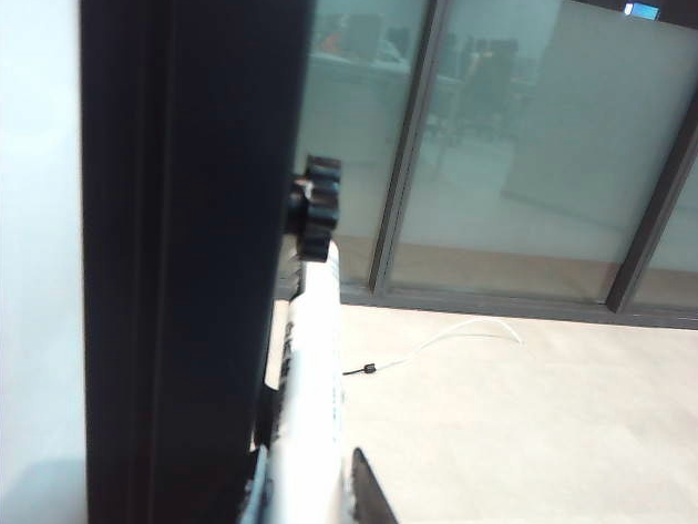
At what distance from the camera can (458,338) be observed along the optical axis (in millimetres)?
1792

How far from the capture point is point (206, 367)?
0.328 ft

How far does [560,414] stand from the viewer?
1.535 m

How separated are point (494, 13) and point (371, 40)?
1.209 feet

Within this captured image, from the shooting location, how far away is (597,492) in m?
1.303

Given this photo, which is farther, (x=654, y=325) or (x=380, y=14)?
(x=654, y=325)

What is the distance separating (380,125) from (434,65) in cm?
23.6

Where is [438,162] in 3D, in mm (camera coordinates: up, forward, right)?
(330, 1661, 295)

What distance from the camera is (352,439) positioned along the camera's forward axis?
1.301 meters

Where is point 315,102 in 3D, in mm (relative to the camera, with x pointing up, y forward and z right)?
(486, 1535, -103)

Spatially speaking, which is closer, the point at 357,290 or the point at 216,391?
the point at 216,391

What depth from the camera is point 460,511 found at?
1172mm

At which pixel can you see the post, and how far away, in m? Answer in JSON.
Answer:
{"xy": [194, 263], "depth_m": 0.091}

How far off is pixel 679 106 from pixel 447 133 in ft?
2.632

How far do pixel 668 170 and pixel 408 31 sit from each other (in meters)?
1.056

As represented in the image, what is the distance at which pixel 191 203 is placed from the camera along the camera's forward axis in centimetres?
8.6

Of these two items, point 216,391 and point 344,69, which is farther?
point 344,69

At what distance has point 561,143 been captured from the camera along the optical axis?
66.34 inches
